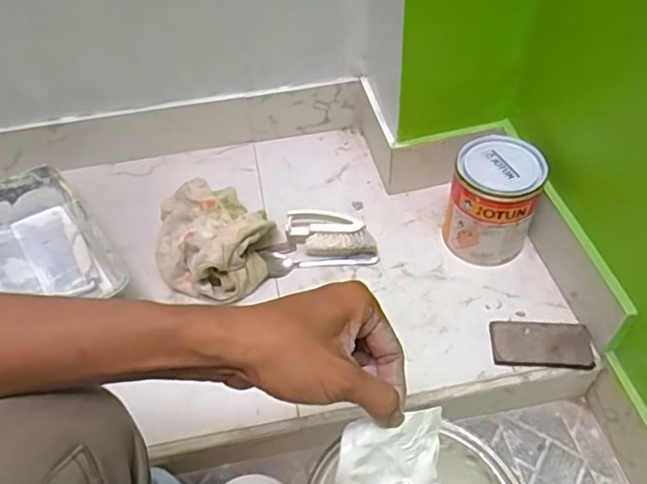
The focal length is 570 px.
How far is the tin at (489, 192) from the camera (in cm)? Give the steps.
Opposite edges: (508, 135), (475, 265)
Actual size ≈ 17.5 cm
Apparent size = √((508 - 475)² + (265 - 135)²) = 134 px
Depth = focal length × actual size / apparent size = 570 × 17.5 / 134 = 74.4 cm
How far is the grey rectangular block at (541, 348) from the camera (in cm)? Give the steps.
Opposite edges: (491, 342), (592, 347)
Actual size ≈ 12.0 cm
Apparent size = √((592 - 491)² + (347 - 342)²) = 101 px
Depth = focal length × actual size / apparent size = 570 × 12.0 / 101 = 67.7 cm
